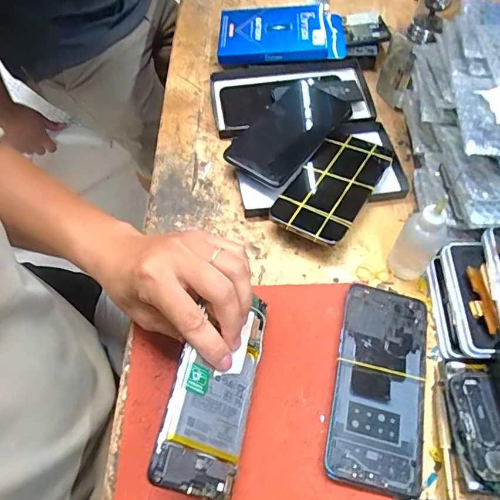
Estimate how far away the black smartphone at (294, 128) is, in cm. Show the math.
Opposite edges: (324, 91), (247, 173)
Physical size across the line of sight ≈ 13.0 cm
Size in pixels = sqrt((324 - 247)^2 + (173 - 91)^2) = 112 px
Focal length ≈ 430 px
Depth = focal length * physical size / size in pixels = 430 * 13.0 / 112 = 49.9 cm
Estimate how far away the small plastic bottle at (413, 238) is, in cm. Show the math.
Opposite edges: (446, 197), (397, 277)
Physical size across the line of sight ≈ 8.3 cm
Size in pixels = sqrt((446 - 397)^2 + (277 - 197)^2) = 94 px
Depth = focal length * physical size / size in pixels = 430 * 8.3 / 94 = 38.0 cm
